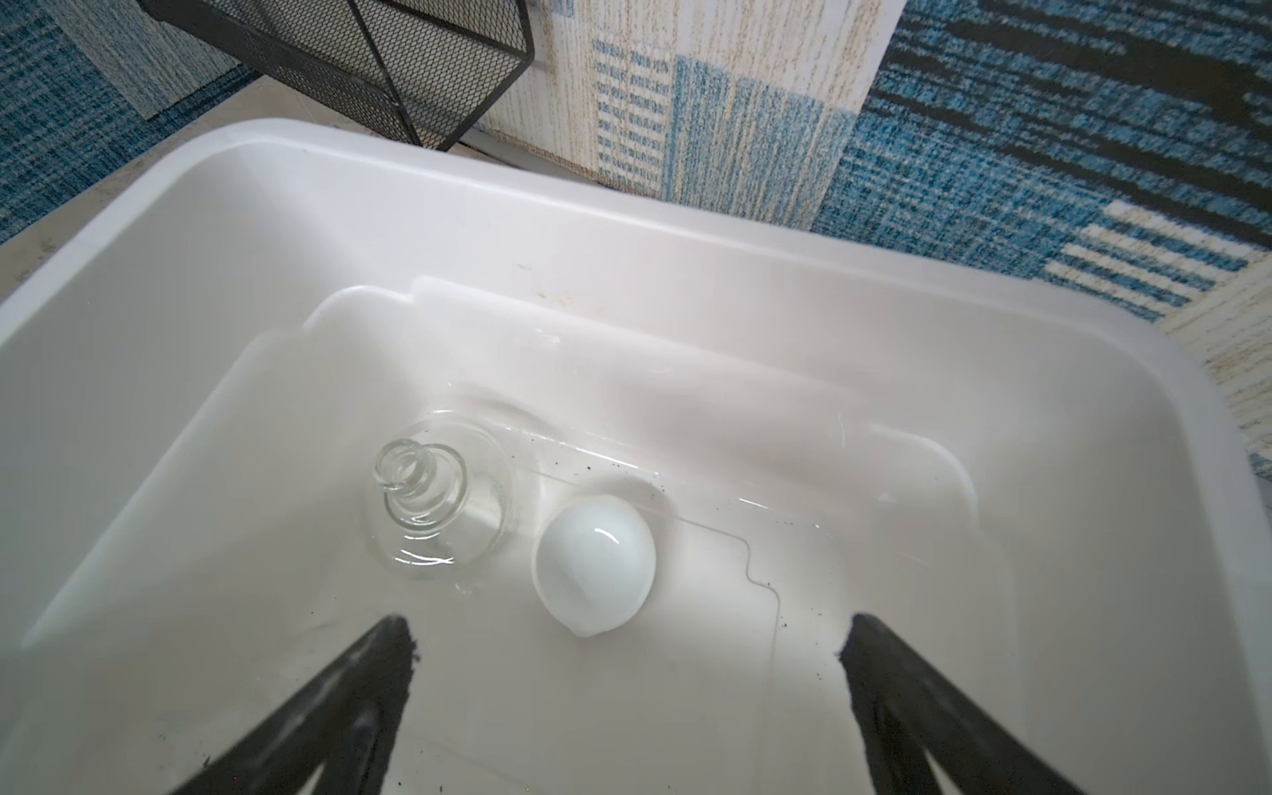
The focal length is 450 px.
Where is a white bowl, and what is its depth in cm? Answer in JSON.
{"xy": [595, 575], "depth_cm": 24.9}
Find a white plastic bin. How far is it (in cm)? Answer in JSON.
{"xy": [688, 227], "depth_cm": 14.2}
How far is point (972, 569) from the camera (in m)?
0.159
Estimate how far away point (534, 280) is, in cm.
17.7
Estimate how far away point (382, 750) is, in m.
0.084
